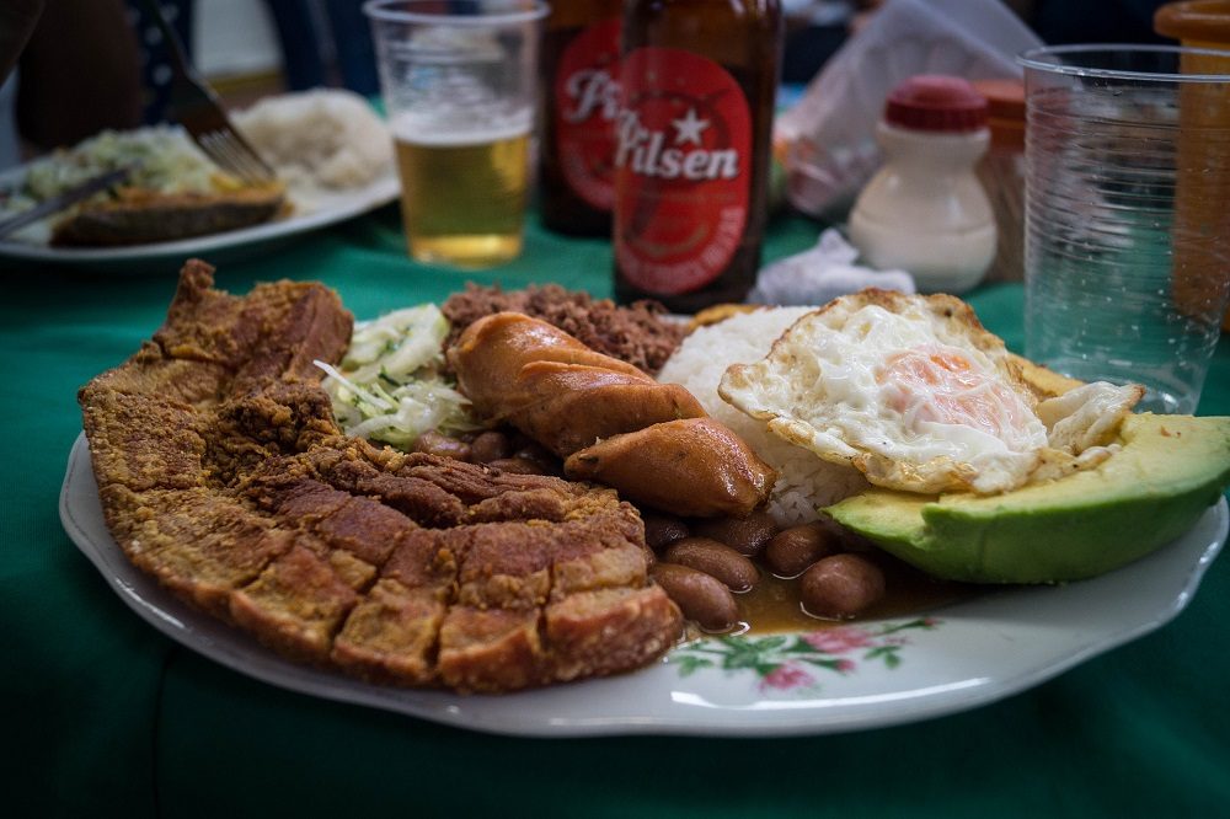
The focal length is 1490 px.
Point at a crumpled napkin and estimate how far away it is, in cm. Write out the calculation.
Location: (823, 276)
Endpoints: (757, 282), (913, 277)
Span in pixels = sqrt((913 - 757)^2 + (282 - 277)^2) = 156 px
True span ≈ 6.1 cm
Distance from the camera = focal length * true span / span in pixels = 1490 * 6.1 / 156 = 58.3 cm
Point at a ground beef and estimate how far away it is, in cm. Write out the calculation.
Location: (579, 320)
Endpoints: (449, 298), (680, 340)
Span in pixels = sqrt((680 - 449)^2 + (340 - 298)^2) = 235 px
True span ≈ 7.7 cm
Distance from the camera = focal length * true span / span in pixels = 1490 * 7.7 / 235 = 48.8 cm
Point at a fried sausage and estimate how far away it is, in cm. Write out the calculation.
Location: (608, 418)
Endpoints: (458, 340), (763, 499)
Span in pixels = sqrt((763 - 458)^2 + (499 - 340)^2) = 344 px
True span ≈ 9.8 cm
Distance from the camera = focal length * true span / span in pixels = 1490 * 9.8 / 344 = 42.4 cm
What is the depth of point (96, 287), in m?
0.609
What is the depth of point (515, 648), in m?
0.347
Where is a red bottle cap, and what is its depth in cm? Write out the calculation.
Location: (936, 105)
Endpoints: (886, 102), (985, 107)
Span in pixels = sqrt((985 - 886)^2 + (107 - 102)^2) = 99 px
True span ≈ 3.9 cm
Distance from the camera = focal length * true span / span in pixels = 1490 * 3.9 / 99 = 58.7 cm
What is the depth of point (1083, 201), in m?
0.470
